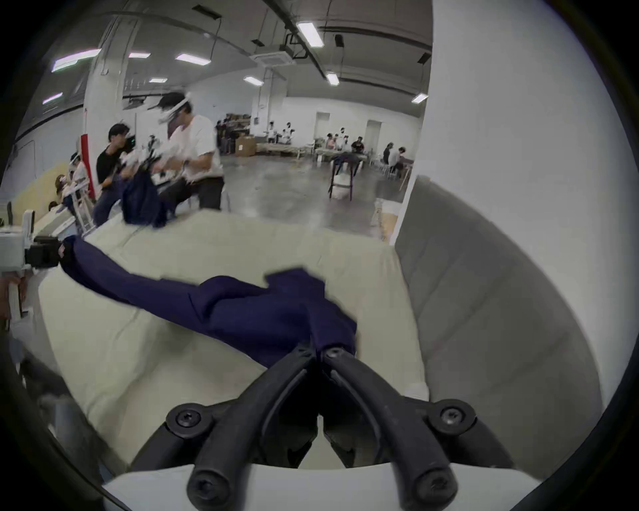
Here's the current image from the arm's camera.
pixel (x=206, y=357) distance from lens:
14.1 in
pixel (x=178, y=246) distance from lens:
26.7 in
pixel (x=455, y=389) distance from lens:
9.9 in
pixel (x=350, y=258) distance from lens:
30.3 in
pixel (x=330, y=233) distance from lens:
36.4 in
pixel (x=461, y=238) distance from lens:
14.7 in
